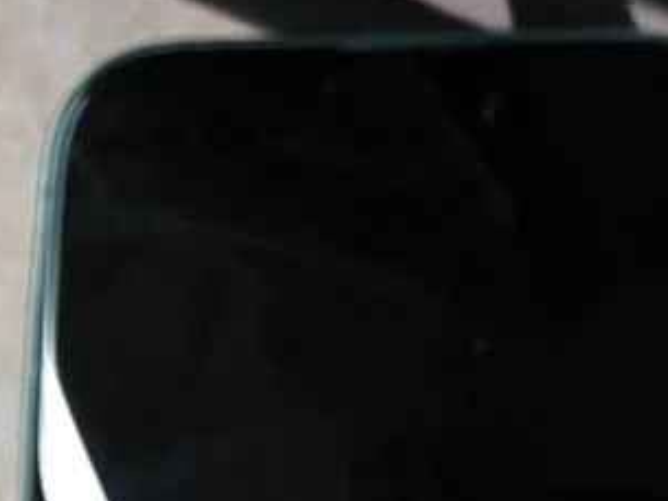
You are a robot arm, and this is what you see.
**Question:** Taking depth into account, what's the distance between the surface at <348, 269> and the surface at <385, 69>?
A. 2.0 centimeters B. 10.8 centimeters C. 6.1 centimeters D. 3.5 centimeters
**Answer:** A

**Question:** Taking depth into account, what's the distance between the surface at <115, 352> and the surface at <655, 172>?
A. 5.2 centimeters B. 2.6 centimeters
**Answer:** A

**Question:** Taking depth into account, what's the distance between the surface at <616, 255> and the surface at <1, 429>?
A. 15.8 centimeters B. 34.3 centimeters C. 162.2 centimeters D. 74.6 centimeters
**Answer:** A

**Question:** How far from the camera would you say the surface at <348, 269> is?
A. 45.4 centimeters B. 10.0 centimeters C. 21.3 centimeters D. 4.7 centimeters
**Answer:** B

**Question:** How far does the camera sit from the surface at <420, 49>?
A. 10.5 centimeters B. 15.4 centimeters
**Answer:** A

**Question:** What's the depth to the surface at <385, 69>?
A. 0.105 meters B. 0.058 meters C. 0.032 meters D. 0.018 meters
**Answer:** A

